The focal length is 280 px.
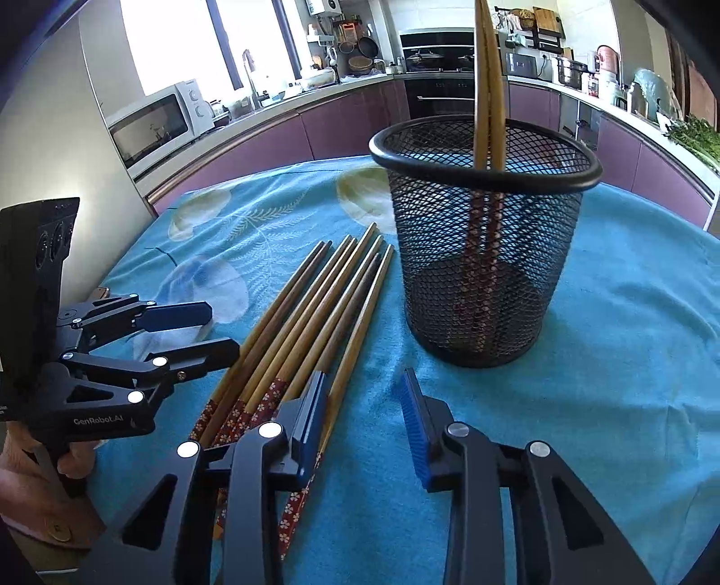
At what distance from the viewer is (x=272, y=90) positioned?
1208 mm

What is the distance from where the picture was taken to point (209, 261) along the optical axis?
9.30 inches

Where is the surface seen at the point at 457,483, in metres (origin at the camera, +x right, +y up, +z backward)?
(0.025, -0.045, -0.059)

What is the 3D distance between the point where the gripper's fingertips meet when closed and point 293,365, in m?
0.040

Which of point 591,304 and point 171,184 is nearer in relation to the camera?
point 591,304

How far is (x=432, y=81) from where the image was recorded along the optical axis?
4.962 ft

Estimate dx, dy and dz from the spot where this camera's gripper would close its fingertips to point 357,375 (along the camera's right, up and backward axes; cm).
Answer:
(-0.3, 0.5, -0.5)

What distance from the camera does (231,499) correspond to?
0.155 feet

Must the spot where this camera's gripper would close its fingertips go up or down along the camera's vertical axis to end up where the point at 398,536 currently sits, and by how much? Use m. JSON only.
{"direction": "down", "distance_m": 0.052}

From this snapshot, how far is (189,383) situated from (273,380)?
0.222 feet

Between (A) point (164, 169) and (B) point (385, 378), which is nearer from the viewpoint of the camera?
(B) point (385, 378)

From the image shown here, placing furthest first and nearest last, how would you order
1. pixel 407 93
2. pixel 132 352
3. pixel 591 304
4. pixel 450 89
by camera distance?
pixel 407 93 → pixel 450 89 → pixel 132 352 → pixel 591 304

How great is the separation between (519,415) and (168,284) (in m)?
0.308

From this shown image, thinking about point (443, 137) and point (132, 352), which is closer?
point (443, 137)

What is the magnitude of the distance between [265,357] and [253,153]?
0.849 metres

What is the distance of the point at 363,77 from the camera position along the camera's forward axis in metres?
1.515

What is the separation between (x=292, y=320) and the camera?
0.162 m

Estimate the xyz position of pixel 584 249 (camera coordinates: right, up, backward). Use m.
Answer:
(0.167, 0.046, -0.152)

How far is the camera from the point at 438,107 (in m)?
1.668

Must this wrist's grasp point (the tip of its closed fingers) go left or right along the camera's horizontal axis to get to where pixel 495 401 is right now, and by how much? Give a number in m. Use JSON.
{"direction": "right", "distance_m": 0.059}

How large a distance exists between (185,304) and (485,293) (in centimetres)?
18.6

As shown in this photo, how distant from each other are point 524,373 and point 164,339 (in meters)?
0.247

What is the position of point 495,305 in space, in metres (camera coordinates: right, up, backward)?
(0.049, 0.002, -0.093)

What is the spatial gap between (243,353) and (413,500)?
0.392 feet

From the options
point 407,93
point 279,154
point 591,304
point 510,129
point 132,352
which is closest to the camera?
point 510,129

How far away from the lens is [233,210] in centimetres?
29.9

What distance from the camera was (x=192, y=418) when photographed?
0.436 feet
